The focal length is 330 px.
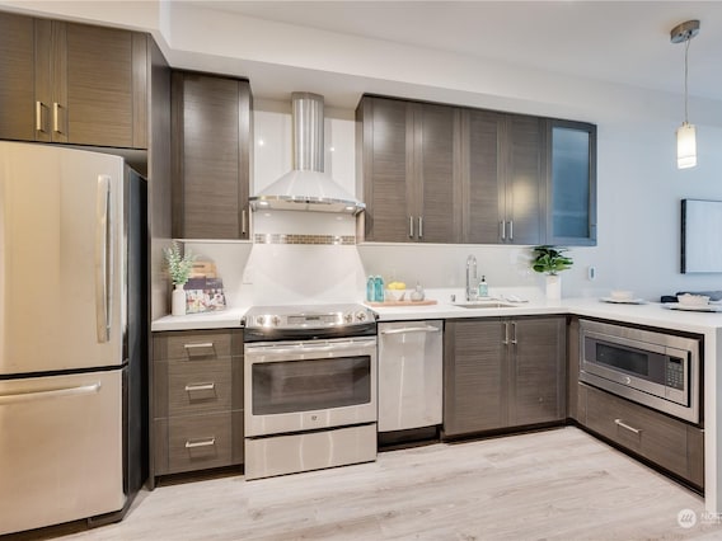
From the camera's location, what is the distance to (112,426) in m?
1.58

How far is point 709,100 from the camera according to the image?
2855 millimetres

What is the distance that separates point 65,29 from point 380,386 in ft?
8.46

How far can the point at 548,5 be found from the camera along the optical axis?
188 centimetres

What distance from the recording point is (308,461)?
6.49 feet

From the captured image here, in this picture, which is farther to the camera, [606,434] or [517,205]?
[517,205]

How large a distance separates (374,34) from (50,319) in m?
2.37

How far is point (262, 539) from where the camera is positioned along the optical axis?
1.50 metres

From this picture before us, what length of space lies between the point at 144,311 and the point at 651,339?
288 cm

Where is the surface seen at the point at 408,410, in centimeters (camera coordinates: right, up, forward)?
(32, -93, 220)

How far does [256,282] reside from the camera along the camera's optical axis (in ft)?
8.36

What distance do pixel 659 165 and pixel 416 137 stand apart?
2935 millimetres

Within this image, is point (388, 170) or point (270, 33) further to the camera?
point (388, 170)

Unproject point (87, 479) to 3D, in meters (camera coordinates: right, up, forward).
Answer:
(-1.25, -0.96, 1.54)

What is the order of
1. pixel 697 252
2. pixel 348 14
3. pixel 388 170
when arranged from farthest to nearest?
pixel 697 252
pixel 388 170
pixel 348 14

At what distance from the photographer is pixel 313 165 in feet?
7.99

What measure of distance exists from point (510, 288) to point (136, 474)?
3.02 metres

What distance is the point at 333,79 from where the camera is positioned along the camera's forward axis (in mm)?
2225

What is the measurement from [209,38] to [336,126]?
1.01 metres

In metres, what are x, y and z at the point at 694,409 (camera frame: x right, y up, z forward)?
(1.72, -0.72, 1.70)

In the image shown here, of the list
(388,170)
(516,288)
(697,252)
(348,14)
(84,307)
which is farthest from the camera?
(697,252)

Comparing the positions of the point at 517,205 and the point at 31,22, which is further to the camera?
the point at 517,205

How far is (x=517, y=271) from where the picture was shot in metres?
3.10
